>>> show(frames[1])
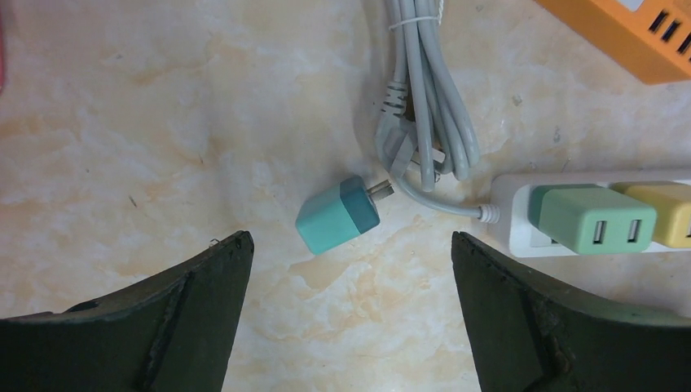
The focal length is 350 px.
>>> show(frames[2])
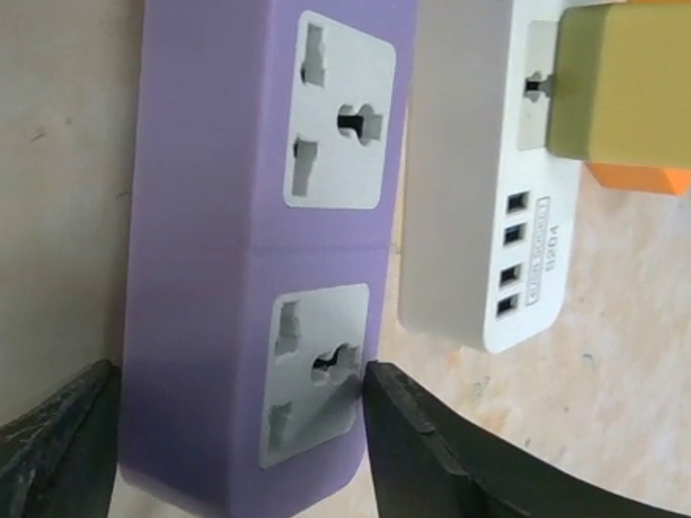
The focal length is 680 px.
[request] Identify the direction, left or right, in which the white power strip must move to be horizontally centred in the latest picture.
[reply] Left
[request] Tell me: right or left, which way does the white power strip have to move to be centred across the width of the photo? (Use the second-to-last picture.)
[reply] Left
